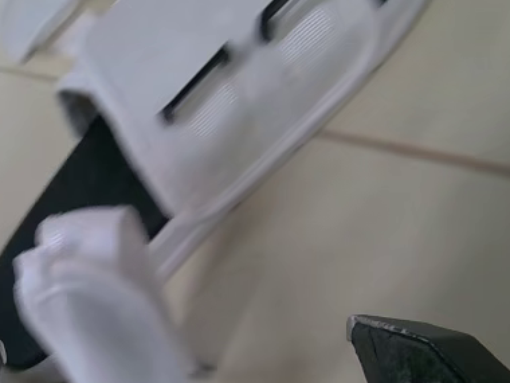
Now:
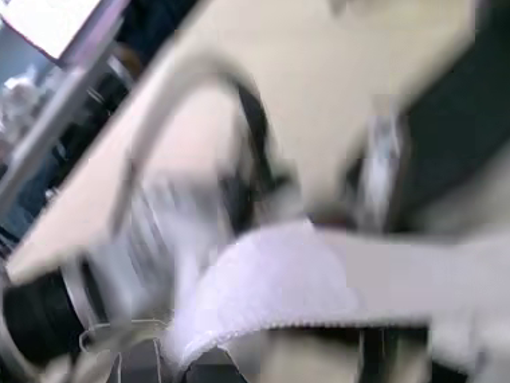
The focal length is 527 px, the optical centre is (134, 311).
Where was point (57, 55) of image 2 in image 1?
out of view
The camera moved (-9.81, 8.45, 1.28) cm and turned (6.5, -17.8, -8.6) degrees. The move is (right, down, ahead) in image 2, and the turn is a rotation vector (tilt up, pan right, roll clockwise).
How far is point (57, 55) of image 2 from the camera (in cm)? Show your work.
In image 1: out of view, so can't triangulate
Estimated depth ≈ 140.4 cm
